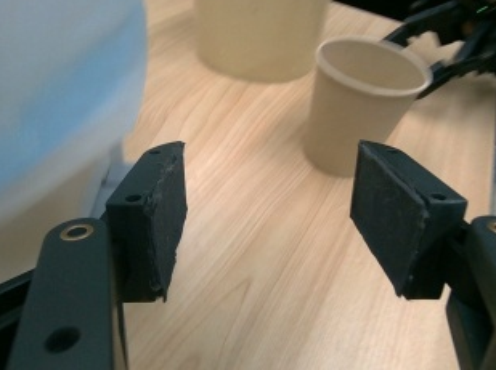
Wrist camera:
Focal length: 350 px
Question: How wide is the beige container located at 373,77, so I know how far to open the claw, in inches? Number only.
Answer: 2.5

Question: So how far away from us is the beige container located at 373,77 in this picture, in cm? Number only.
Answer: 25.9

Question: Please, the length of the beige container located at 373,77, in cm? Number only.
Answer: 9.8

